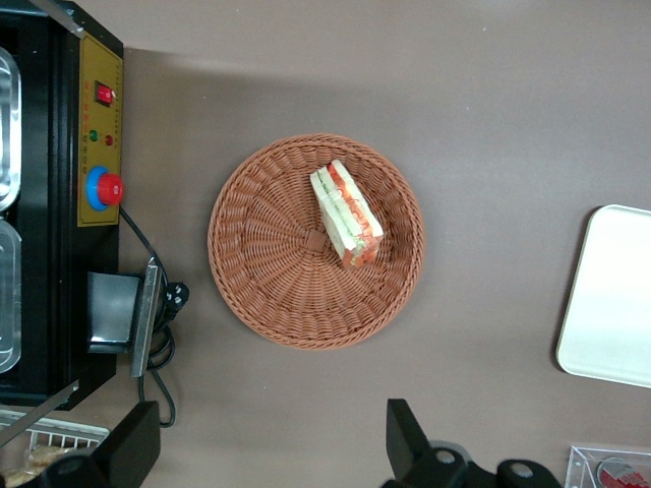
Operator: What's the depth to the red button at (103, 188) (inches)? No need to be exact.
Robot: I'd say 19 in.
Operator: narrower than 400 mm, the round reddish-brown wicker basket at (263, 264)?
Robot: Yes.
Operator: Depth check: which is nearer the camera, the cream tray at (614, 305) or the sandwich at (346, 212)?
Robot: The sandwich is closer to the camera.
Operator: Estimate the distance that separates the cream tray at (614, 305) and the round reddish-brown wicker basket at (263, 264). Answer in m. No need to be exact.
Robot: I get 0.54 m.
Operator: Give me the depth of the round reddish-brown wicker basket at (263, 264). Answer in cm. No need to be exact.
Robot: The depth is 57 cm.
